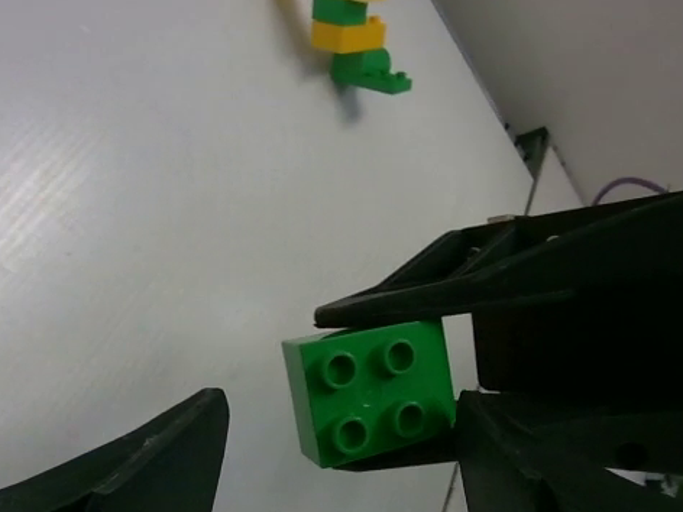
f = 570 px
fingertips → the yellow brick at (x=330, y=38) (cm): 39.3
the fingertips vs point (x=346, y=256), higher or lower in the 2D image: lower
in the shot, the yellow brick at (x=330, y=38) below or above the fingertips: above
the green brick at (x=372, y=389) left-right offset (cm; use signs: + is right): +0.9
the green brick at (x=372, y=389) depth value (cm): 14.1
